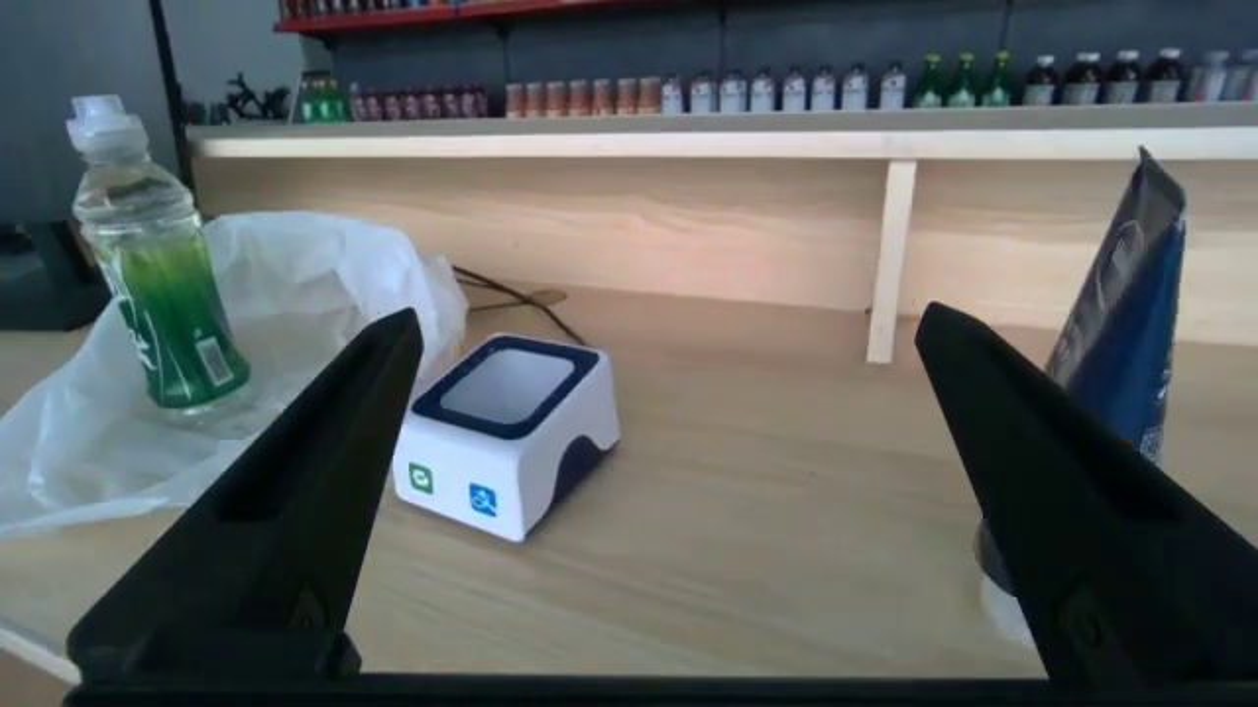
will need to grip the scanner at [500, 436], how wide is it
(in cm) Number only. 14.0
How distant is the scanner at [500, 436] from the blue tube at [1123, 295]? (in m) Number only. 0.280
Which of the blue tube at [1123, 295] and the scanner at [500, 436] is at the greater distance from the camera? scanner
